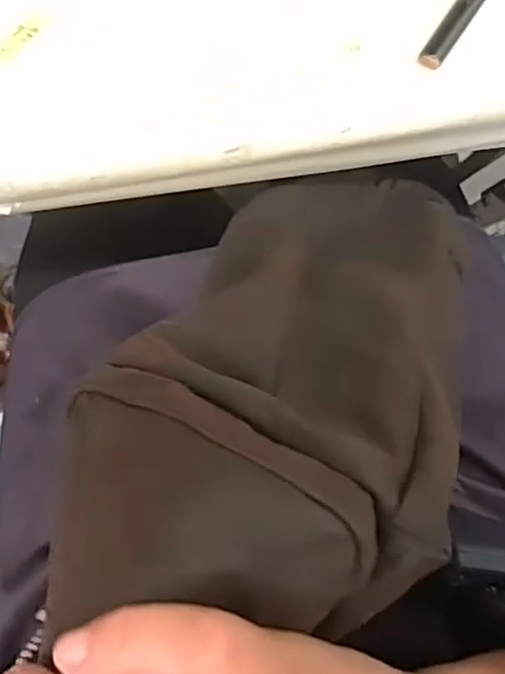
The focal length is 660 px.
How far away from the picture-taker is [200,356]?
216 millimetres

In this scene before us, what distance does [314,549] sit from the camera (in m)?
0.167

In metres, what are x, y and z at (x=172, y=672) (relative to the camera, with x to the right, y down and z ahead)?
(-0.018, 0.073, 0.151)

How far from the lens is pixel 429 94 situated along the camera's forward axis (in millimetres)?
272

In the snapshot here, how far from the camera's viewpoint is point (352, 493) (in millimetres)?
175

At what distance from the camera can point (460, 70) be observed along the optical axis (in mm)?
268

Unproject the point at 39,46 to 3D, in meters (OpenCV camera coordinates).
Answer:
(-0.090, -0.124, 0.265)

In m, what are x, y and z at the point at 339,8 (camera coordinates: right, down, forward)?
(0.037, -0.141, 0.273)

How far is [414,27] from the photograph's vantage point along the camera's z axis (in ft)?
0.884

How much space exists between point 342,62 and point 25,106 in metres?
0.135

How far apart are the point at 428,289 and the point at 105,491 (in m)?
0.170

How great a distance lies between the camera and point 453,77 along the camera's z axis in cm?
26.9

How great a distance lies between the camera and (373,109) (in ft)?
0.901

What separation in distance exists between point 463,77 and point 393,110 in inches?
1.20

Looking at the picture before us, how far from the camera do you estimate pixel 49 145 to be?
0.267 meters

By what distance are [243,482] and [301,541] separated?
0.065ft

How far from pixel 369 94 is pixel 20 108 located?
14.7cm

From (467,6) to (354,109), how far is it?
5.9cm
